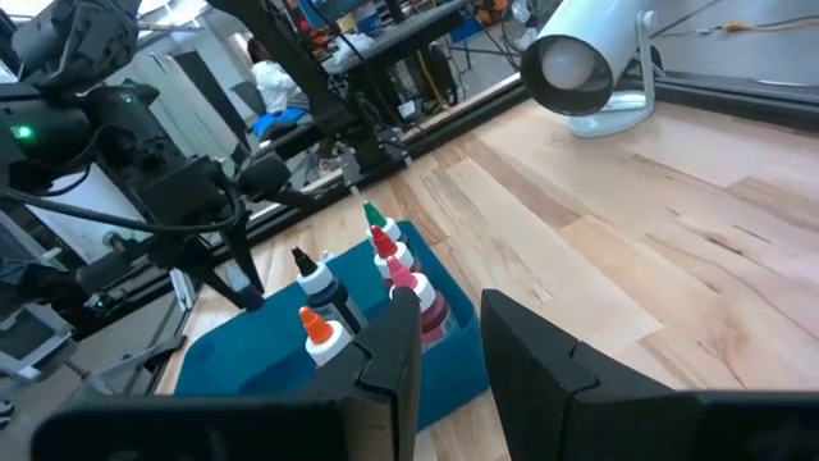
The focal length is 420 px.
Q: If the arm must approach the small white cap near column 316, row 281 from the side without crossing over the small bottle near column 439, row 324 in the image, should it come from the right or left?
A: left
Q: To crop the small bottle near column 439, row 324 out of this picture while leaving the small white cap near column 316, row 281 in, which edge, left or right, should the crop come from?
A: right
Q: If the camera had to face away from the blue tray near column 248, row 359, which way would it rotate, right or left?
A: right
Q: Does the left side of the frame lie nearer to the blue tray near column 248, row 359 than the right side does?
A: yes
